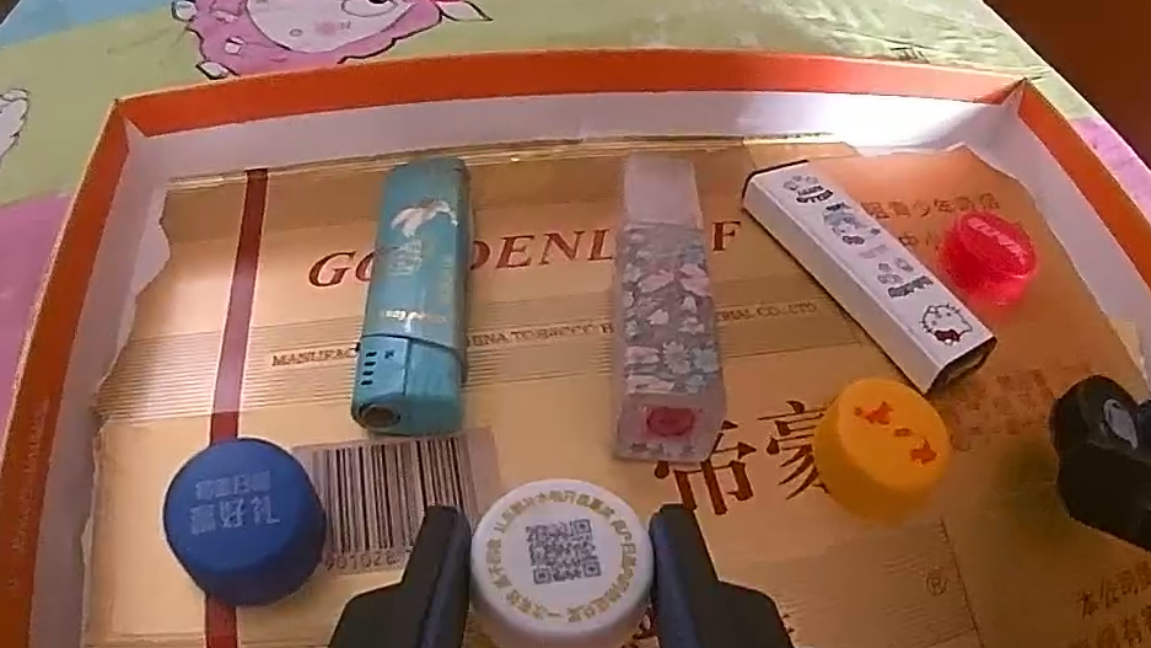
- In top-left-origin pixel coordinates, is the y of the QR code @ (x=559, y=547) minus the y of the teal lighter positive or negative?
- Positive
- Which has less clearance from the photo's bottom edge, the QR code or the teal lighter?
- The QR code
